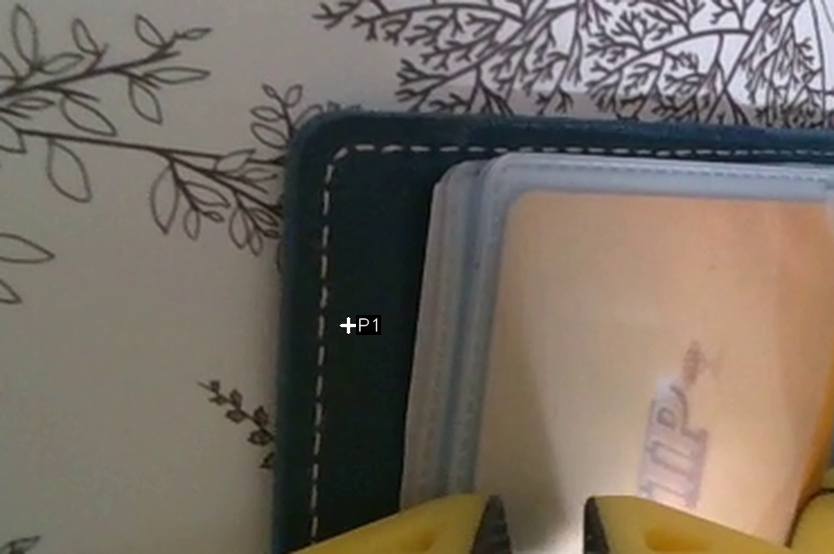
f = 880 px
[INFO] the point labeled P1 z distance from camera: 84 millimeters
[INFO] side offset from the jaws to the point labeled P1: left: 19 millimeters
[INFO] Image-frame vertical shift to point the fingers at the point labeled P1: up
